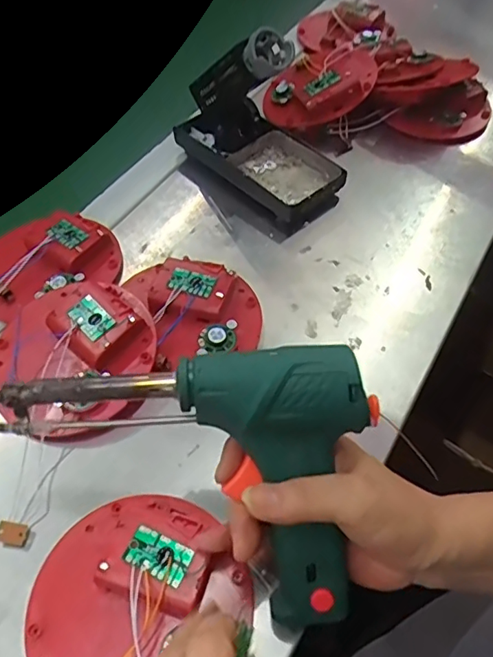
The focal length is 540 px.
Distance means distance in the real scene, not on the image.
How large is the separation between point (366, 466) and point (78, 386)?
150 mm

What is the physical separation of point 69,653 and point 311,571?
140 millimetres

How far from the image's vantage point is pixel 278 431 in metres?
0.255

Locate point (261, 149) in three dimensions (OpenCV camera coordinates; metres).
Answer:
(0.015, -0.182, 0.550)

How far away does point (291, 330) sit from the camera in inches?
16.89

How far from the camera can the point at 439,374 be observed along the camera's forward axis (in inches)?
41.48

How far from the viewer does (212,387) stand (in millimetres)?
252

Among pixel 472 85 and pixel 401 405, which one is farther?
pixel 472 85

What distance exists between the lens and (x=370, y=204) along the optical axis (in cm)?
52.8

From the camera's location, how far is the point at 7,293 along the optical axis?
0.442m

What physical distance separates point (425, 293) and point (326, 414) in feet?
0.770

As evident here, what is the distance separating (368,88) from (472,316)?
0.507 m

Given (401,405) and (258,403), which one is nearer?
(258,403)

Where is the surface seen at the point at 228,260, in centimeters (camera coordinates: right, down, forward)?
(-1.6, -5.9, 47.1)

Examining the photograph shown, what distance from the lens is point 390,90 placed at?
0.580 metres

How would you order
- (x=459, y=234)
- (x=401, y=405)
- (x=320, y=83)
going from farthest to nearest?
(x=320, y=83) → (x=459, y=234) → (x=401, y=405)

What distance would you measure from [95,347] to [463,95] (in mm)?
509

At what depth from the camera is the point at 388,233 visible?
0.500 m

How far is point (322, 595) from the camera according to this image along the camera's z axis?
27.5 centimetres

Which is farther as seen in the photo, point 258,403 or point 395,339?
point 395,339

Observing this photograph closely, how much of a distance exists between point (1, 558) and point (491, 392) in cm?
90.1

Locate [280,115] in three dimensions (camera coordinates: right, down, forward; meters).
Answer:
(0.039, -0.239, 0.607)

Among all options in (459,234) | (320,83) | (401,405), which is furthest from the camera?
(320,83)
